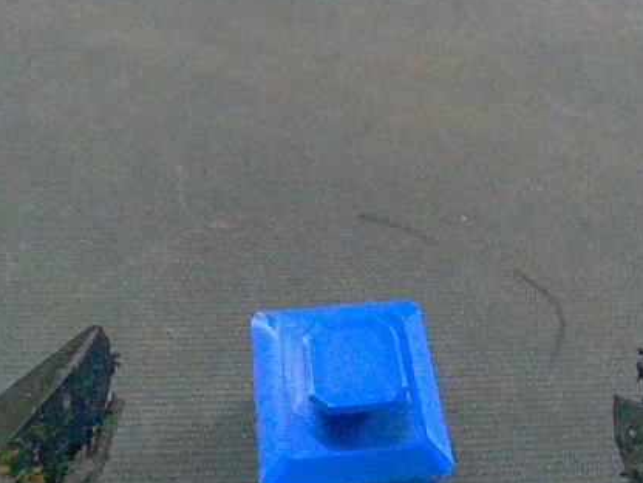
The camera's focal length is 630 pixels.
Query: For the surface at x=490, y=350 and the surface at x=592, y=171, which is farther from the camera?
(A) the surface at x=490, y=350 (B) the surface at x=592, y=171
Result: B
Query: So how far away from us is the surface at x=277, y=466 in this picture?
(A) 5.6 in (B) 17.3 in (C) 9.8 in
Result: A
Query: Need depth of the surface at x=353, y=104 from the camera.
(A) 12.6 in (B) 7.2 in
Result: A
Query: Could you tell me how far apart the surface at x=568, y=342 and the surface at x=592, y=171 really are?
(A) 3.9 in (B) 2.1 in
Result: A
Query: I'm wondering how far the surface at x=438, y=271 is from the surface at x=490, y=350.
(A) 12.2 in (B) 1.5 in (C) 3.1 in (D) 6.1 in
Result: B
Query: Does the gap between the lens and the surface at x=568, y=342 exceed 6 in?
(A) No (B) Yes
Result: B
